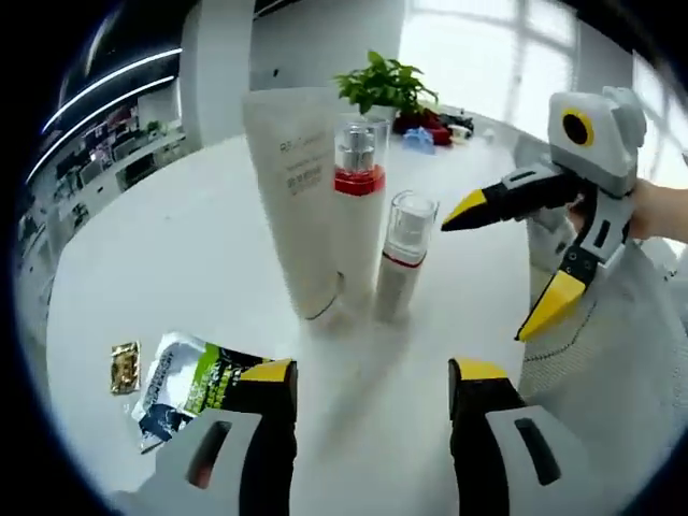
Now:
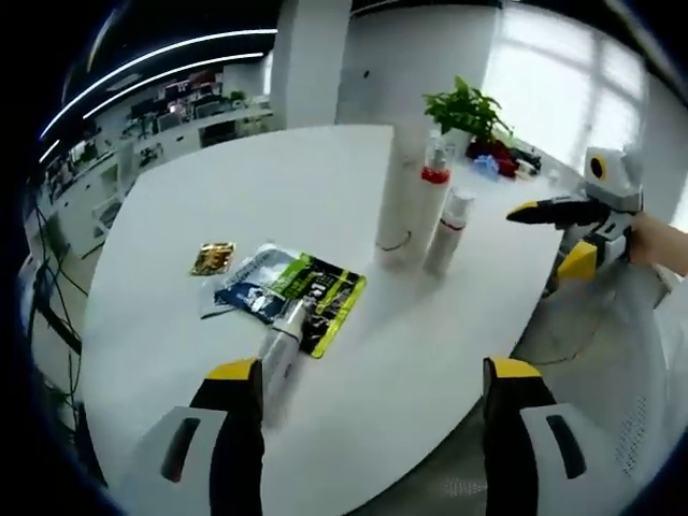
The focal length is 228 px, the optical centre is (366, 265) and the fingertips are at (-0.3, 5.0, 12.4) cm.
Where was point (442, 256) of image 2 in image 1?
[397, 301]
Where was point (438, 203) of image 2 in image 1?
[375, 219]
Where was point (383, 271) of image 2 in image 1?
[321, 339]
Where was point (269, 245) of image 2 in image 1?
[171, 337]
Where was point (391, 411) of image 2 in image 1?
out of view
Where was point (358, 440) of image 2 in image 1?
out of view
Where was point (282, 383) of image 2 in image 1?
out of view
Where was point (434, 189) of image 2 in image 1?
[365, 201]
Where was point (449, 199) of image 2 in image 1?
[394, 217]
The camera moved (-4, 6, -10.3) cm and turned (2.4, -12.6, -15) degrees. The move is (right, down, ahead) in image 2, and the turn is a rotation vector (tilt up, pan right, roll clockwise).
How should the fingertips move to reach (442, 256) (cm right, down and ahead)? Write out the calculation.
Match in image 1: (397, 301)
Lens distortion: small
Without the rotation = (397, 301) rotated by (-2.4, 12.6, 15) degrees = (438, 327)
Parallax in y = 327 - 256 = 71 px
Pixels from centre = 327 - 265 = 62 px
Depth = (focal length * move down - pixels from centre * move ahead) / parallax = (228 * 6 - 62 * (-10.3)) / 71 = (1368 - (-638.6)) / 71 = 2006.6 / 71 = 28.3 cm
Right of the camera ~ 9.8 cm
Down from the camera ~ -1.1 cm
Offset = (right, down, depth) - fingertips = (9.8, -1.1, 28.3) - (-0.3, 5.0, 12.4) = (10.1, -6.1, 15.9) cm
Would closing now pinch that exact spot? no
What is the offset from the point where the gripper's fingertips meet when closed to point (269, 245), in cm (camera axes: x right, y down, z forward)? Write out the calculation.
Match in image 1: (171, 337)
Lens distortion: too large to triangulate
Depth ~ 30.7 cm
Right of the camera ~ -14.0 cm
Down from the camera ~ -2.8 cm
Offset = (right, down, depth) - fingertips = (-14.0, -2.8, 30.7) - (-0.3, 5.0, 12.4) = (-13.7, -7.8, 18.3) cm
Would closing now pinch that exact spot? no
